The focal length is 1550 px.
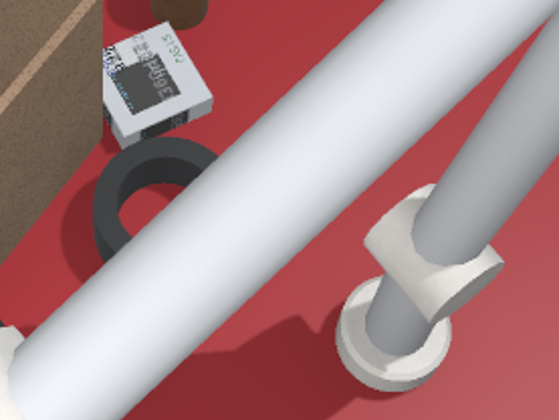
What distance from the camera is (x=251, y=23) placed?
1.28 meters

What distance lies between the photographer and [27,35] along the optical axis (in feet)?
3.71

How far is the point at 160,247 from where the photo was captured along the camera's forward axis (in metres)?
0.58

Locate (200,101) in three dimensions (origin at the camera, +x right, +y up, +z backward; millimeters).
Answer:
(-62, 85, -1215)

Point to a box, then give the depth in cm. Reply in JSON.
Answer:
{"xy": [150, 85], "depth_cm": 121.6}

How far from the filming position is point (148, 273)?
0.57 metres

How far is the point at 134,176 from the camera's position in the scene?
1.18 m

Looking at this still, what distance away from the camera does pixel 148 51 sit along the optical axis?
48.33 inches

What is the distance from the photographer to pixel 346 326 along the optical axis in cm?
114.5

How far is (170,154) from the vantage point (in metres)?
1.17
